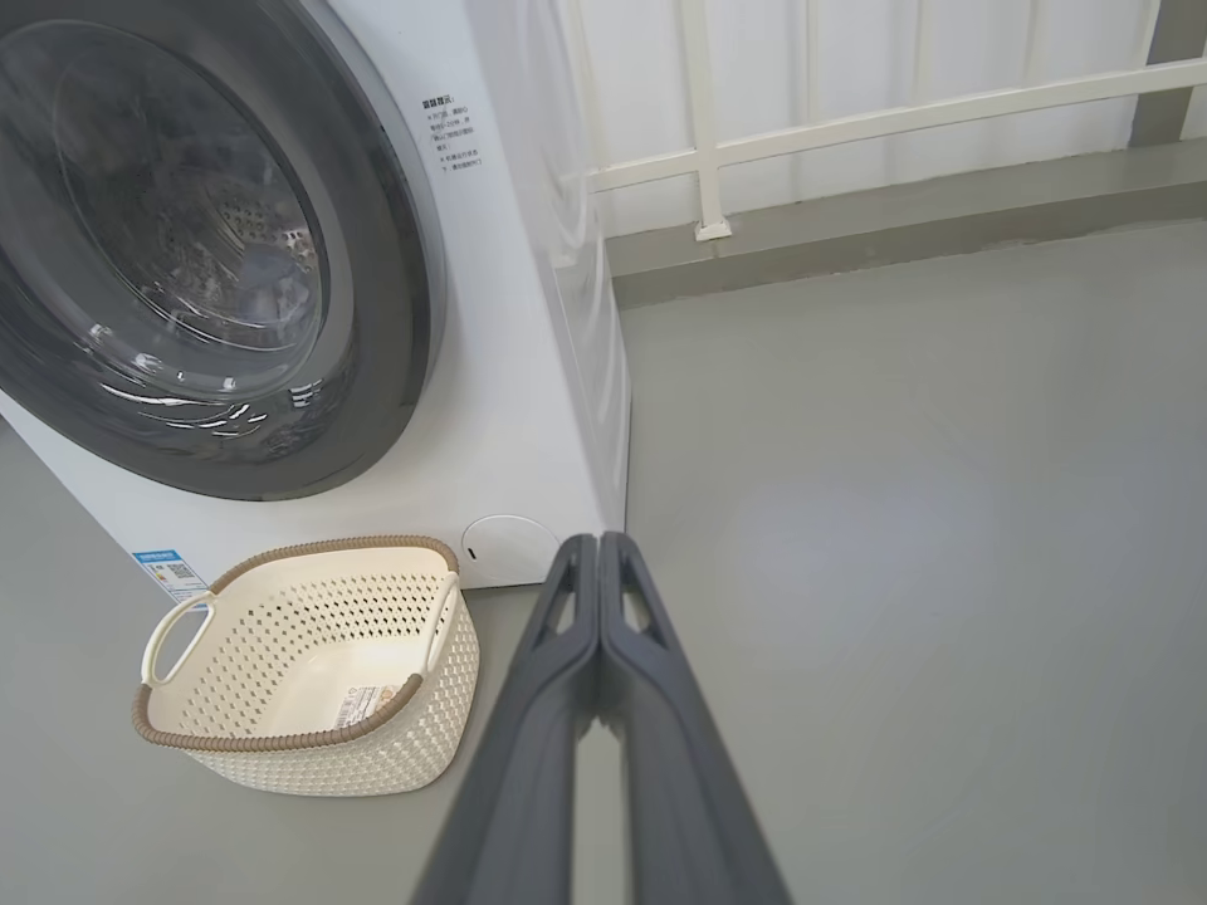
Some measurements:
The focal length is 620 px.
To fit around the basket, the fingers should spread 29.3 cm.
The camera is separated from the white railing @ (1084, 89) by 100.3 cm.
